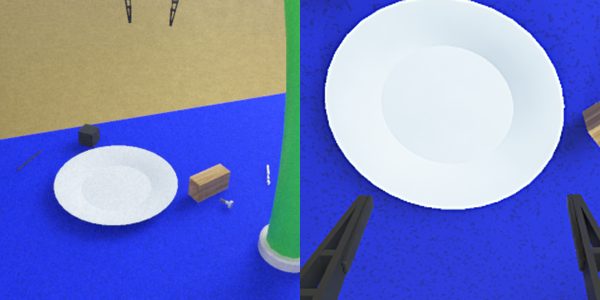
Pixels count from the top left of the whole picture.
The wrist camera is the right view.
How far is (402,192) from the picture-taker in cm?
48.2

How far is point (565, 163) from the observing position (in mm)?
459

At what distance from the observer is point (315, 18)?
41.1 cm

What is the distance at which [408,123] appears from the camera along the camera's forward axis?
45.2cm

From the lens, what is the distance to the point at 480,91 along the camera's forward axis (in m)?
0.423

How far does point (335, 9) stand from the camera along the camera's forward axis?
0.404 metres

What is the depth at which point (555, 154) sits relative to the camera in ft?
1.491

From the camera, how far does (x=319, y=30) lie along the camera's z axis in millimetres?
417

